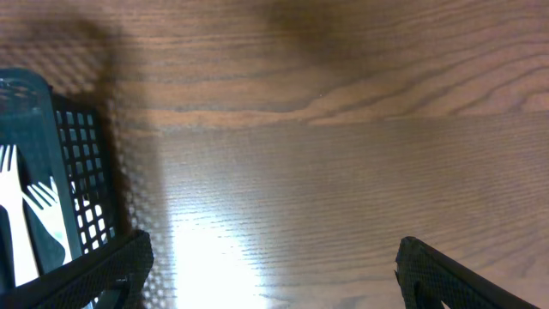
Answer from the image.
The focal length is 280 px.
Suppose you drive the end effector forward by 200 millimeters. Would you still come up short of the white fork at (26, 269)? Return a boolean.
false

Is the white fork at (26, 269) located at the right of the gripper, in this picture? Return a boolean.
false

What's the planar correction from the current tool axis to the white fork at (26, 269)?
left: 225 millimeters, then down: 130 millimeters

